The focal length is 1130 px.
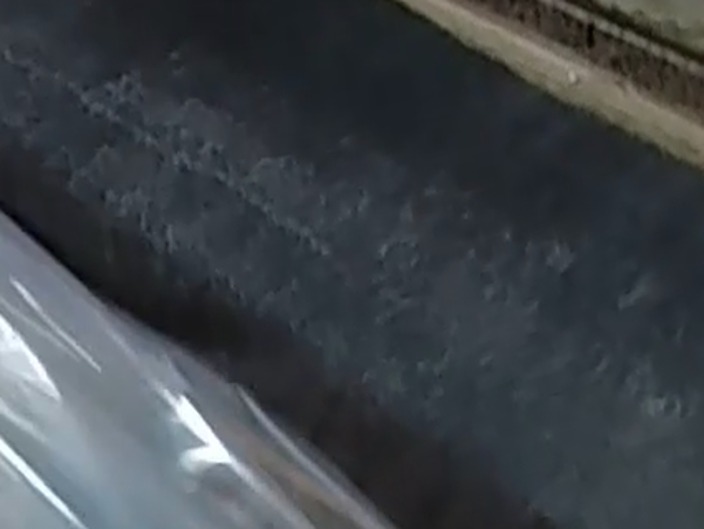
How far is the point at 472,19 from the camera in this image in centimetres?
56.7

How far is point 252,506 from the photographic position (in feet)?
1.341

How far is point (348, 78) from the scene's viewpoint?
53.2 centimetres

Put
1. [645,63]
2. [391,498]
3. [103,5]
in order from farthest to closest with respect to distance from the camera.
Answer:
1. [103,5]
2. [645,63]
3. [391,498]

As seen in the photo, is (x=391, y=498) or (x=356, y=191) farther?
(x=356, y=191)

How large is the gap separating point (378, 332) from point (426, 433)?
0.048m

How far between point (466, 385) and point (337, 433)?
0.167ft

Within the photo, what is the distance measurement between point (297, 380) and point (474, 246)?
9.2 cm

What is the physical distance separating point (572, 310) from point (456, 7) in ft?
0.672

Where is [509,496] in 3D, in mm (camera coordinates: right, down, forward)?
(52, 77, 375)

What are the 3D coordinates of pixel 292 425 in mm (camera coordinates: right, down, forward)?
(-21, 60, 430)

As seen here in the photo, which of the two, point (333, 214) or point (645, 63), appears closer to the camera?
point (333, 214)

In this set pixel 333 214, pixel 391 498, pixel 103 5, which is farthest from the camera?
pixel 103 5

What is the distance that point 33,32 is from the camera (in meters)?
0.564

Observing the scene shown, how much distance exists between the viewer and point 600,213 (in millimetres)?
471

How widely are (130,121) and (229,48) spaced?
65 mm

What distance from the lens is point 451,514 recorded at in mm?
392

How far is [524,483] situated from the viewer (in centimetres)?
37.6

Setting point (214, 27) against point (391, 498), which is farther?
point (214, 27)

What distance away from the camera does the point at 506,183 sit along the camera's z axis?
484mm

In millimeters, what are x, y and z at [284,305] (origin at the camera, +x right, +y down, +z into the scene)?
(-25, 15, 437)

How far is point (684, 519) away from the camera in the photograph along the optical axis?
365mm

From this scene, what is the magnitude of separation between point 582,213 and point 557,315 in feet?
0.195
